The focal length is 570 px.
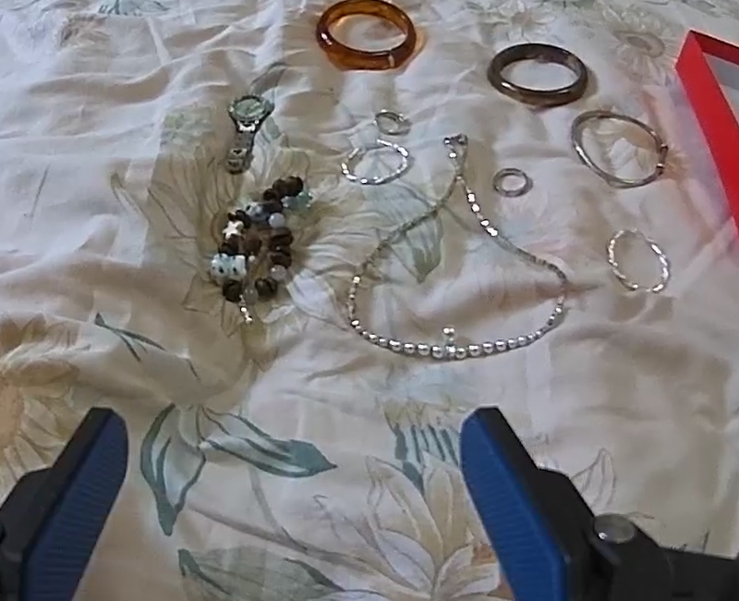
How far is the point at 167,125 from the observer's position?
0.959ft

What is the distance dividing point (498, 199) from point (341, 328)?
0.123 m

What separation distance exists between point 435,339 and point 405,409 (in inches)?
1.53

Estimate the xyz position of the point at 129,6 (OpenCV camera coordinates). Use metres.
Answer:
(-0.197, -0.247, 0.401)

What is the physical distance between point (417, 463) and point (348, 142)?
200mm

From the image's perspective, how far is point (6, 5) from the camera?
0.453 metres

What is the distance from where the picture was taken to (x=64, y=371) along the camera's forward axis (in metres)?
0.186

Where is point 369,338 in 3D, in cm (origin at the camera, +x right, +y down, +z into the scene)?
(0.0, 1.7, 24.7)

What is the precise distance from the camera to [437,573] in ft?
0.564

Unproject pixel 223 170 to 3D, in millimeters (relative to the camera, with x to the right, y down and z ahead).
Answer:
(-79, -70, 295)

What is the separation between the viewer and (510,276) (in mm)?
261

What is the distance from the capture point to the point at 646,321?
25.0 cm

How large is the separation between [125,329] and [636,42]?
46.6 cm

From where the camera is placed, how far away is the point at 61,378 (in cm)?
18.6

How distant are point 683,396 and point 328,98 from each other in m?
0.272

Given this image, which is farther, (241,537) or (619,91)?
(619,91)

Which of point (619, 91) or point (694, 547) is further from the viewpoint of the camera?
point (619, 91)

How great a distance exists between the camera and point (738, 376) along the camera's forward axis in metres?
0.239

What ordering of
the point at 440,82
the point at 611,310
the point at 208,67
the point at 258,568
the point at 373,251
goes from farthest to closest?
1. the point at 440,82
2. the point at 208,67
3. the point at 373,251
4. the point at 611,310
5. the point at 258,568

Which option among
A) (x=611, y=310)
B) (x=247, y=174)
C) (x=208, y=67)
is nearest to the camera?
(x=611, y=310)

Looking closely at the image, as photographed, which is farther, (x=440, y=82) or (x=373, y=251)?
(x=440, y=82)

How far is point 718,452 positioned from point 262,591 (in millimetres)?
197

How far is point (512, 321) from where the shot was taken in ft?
0.821
